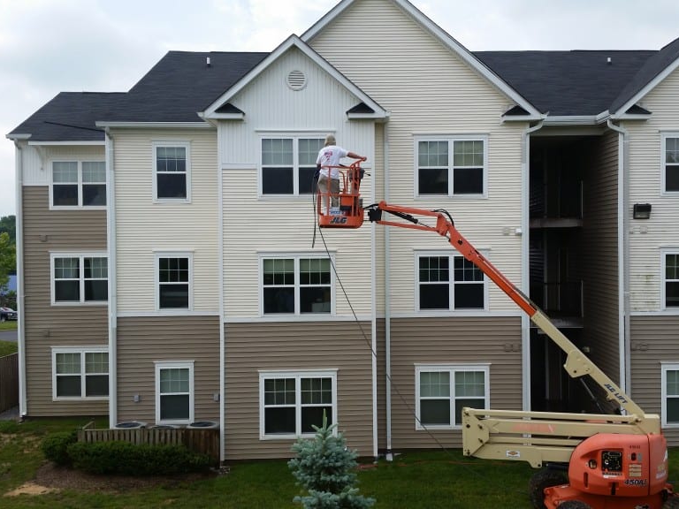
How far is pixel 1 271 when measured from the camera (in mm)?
36132

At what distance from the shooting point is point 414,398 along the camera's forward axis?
16.3 meters

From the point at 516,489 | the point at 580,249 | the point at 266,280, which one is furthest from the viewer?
the point at 580,249

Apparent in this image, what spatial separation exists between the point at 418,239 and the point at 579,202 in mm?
6649

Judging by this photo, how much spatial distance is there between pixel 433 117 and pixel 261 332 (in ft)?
24.5

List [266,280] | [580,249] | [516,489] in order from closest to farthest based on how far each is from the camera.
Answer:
[516,489], [266,280], [580,249]

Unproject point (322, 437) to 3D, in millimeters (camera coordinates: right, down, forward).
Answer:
(-292, 3160, 10217)

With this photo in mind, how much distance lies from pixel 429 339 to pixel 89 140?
12289 mm

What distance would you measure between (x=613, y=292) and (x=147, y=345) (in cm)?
1349

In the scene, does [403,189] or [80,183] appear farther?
[80,183]

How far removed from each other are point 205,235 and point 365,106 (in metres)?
5.81

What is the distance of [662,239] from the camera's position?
16164mm

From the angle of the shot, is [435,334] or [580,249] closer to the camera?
[435,334]

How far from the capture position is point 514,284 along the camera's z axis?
631 inches

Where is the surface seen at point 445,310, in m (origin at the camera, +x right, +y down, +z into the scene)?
(2.93, 1.55, 16.27)

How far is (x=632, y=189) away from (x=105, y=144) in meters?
15.1

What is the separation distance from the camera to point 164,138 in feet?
55.5

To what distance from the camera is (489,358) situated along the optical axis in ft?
53.1

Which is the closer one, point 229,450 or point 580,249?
point 229,450

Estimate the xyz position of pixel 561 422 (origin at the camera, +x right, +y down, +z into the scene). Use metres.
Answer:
(4.33, 3.28, 11.35)

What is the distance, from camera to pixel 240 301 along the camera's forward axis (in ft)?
51.4

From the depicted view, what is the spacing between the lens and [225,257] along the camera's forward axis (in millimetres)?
15546

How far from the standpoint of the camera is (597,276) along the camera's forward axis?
17.9 meters
